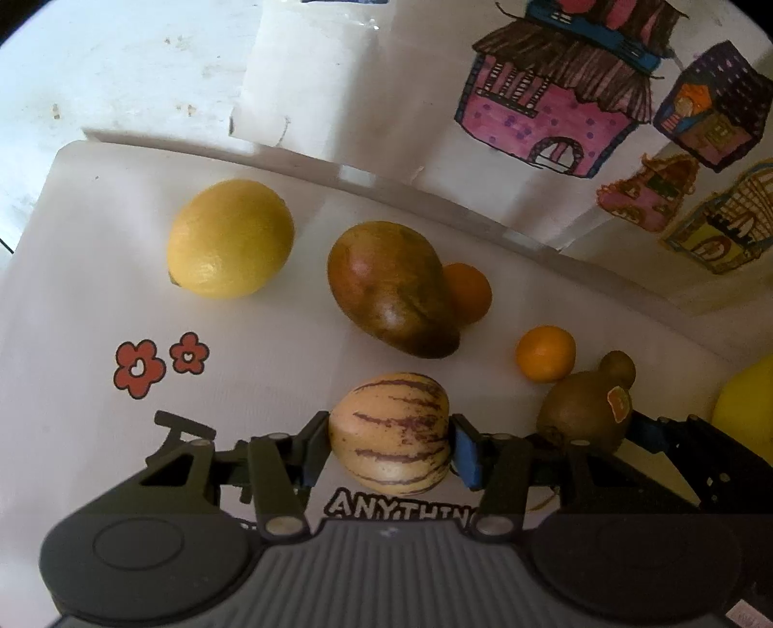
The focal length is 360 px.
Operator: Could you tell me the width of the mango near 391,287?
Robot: ~4.9 centimetres
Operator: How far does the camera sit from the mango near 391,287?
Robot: ~14.9 centimetres
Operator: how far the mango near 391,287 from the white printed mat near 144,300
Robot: ~13.3 centimetres
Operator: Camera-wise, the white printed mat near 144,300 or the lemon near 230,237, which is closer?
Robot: The lemon
